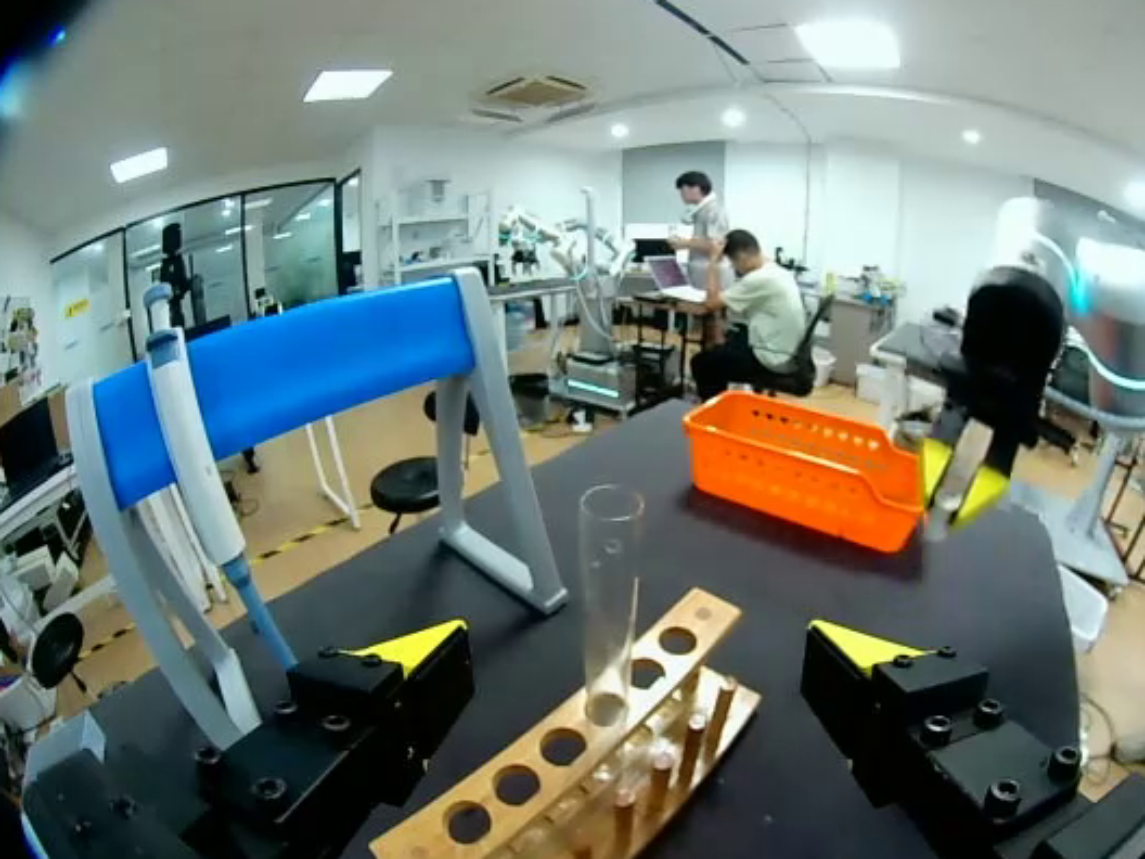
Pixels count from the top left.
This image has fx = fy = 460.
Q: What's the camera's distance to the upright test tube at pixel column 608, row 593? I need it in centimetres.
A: 15.2 cm
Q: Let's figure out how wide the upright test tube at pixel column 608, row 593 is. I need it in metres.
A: 0.019 m
